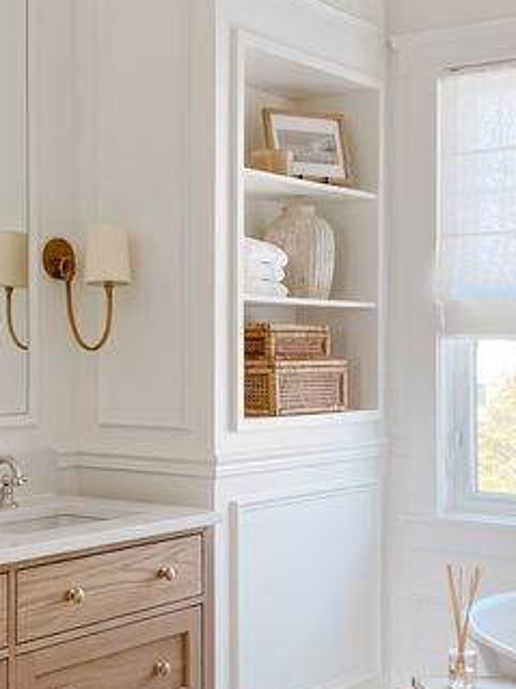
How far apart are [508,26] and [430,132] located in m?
0.40

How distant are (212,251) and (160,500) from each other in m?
0.69

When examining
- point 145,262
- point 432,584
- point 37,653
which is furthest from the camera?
point 432,584

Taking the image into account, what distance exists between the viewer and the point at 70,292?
3.43 metres

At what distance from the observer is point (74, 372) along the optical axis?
3.48m

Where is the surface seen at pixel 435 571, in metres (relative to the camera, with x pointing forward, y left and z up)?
(4.03, -0.58, -0.75)

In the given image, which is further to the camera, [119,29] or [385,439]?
[385,439]

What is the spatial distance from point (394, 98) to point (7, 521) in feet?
6.57

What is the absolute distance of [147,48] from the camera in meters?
3.35

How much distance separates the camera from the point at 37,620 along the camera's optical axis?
258cm

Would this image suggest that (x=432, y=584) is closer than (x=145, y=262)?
No

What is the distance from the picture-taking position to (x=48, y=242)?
3.37 m

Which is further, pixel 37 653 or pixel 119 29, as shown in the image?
pixel 119 29

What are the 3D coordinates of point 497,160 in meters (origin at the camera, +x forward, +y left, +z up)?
(3.94, -0.76, 0.58)

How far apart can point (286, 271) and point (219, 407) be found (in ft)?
2.59

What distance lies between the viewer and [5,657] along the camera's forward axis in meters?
2.50

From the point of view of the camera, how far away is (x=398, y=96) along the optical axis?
4118 mm

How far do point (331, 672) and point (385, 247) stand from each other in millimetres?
1392

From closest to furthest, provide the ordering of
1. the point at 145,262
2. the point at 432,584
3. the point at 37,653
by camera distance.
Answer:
the point at 37,653 → the point at 145,262 → the point at 432,584

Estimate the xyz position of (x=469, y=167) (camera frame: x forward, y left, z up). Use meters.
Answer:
(3.99, -0.68, 0.57)

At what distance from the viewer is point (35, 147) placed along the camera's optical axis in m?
3.35

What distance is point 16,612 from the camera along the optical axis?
99.4 inches

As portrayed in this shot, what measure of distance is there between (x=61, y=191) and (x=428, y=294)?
131cm
